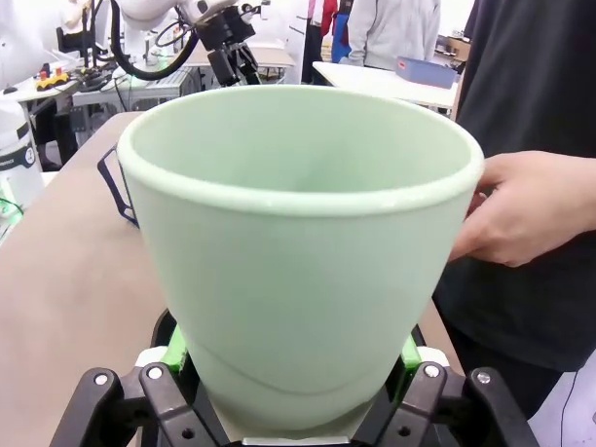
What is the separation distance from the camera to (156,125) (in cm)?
8.6

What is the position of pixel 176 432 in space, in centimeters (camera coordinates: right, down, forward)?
(-2.9, 5.0, 7.0)

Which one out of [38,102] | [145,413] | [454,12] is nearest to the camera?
[145,413]

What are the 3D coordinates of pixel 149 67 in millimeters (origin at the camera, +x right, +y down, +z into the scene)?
(-769, -814, 1596)

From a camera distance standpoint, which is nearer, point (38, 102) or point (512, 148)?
point (512, 148)

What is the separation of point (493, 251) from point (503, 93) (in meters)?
0.21

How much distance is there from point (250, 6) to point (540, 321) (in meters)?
0.61

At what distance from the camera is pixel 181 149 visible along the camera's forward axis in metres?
0.10

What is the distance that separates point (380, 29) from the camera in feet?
5.37

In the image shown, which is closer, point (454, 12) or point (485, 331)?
point (485, 331)

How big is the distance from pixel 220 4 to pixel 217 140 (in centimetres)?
51.1

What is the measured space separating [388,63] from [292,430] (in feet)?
6.30

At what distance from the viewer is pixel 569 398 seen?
107.2cm

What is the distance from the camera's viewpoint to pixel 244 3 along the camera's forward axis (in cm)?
50.4

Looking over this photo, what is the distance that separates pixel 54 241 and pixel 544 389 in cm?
70.7

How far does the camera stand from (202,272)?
0.06 meters

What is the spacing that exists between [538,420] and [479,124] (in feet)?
4.44

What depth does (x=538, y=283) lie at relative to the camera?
0.31 meters

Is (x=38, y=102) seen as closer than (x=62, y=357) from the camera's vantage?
No

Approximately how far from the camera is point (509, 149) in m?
0.31

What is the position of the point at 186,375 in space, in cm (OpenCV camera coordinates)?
(-3.6, 4.9, 10.3)

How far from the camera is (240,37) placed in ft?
1.81

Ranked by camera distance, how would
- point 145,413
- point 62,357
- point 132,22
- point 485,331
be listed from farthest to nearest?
1. point 132,22
2. point 485,331
3. point 62,357
4. point 145,413
